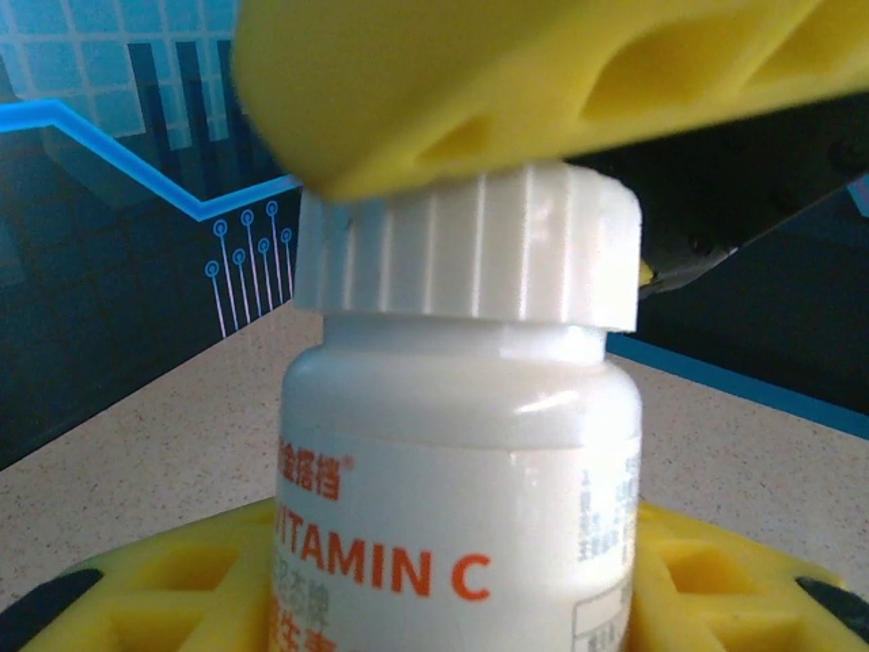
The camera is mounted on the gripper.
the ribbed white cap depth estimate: 5 centimeters
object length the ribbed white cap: 4 centimeters
